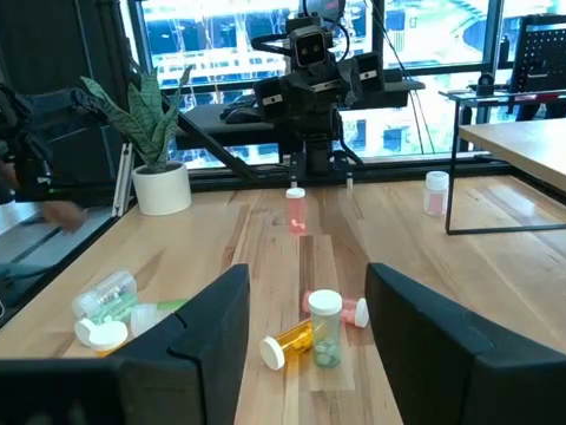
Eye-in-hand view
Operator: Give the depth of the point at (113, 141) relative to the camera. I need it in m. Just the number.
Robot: 0.827
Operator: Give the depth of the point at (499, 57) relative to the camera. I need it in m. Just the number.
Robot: 3.238
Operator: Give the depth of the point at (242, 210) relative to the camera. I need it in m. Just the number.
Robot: 0.656
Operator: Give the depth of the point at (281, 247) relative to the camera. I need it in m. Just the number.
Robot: 0.522
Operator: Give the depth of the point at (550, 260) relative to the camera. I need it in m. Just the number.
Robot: 0.442
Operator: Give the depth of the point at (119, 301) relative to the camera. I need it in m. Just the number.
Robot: 0.392
